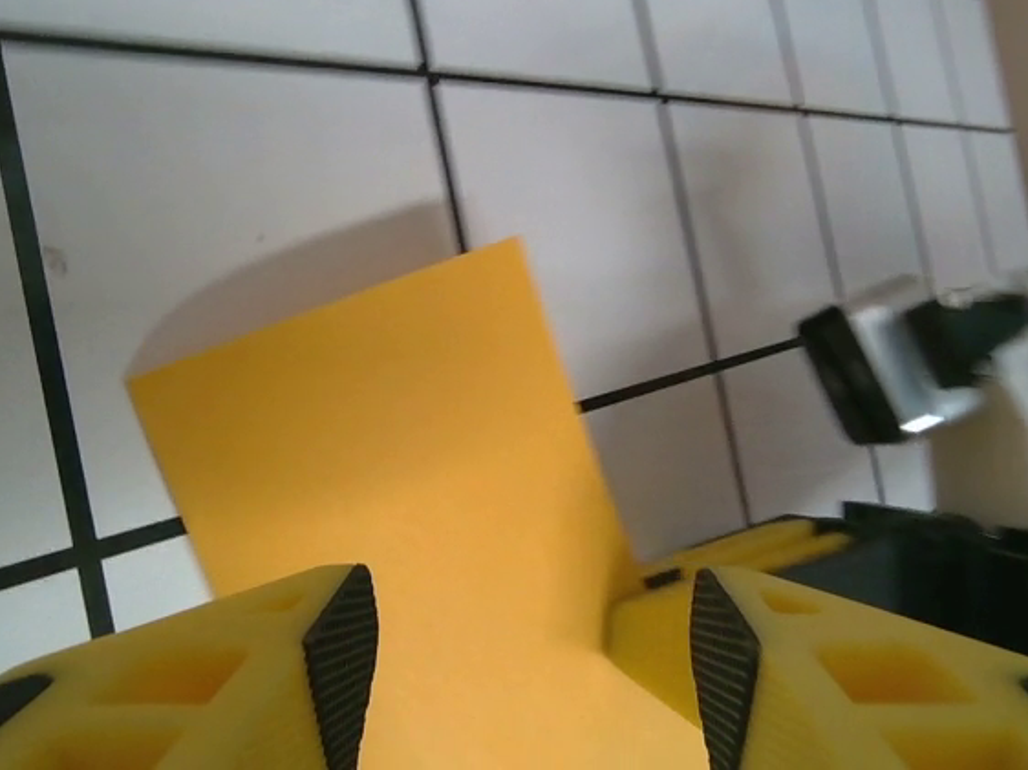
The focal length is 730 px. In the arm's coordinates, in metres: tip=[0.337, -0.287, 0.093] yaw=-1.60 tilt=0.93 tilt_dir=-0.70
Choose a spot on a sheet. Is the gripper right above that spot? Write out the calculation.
Sheet: pixel (379, 443)
Spot straight below the gripper: (285, 555)
Offset right in the picture ≈ 0.019 m
Offset up in the picture ≈ 0.026 m
Picture right, in the arm's axes = (cos(yaw), sin(yaw)) = (cos(-1.60), sin(-1.60)) = (-0.029, -1.000)
Picture up, in the arm's axes = (-sin(yaw), cos(yaw)) = (1.000, -0.029)
Move = offset right × picture right + offset up × picture up = 0.019 × (-0.029, -1.000) + 0.026 × (1.000, -0.029) = (0.025, -0.020) m
Goal = tip + move = (0.337, -0.287) + (0.025, -0.020) = (0.362, -0.307) m
Distance to move = √(0.025² + (-0.020)²) = 0.032 m
Lined up (within 0.02 m)? 0.032 ≥ 0.02, so no
